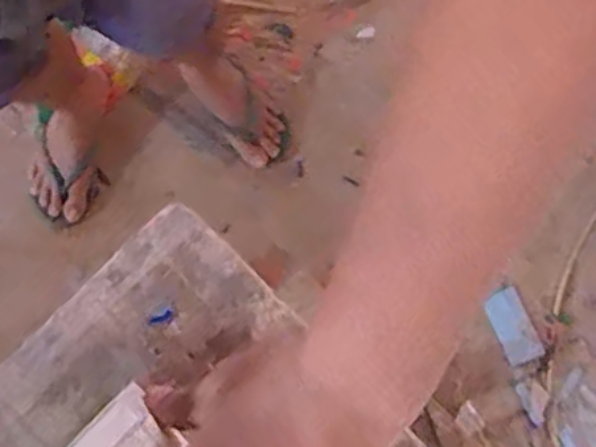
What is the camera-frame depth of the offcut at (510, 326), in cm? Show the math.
Edge pixels: (496, 289), (530, 363)
Actual size across the line of sight ~ 13.3 cm
Apparent size = sqrt((530 - 496)**2 + (363 - 289)**2) = 81 px
Focal length ~ 770 px
Distance = focal length * actual size / apparent size = 770 * 13.3 / 81 = 126.4 cm
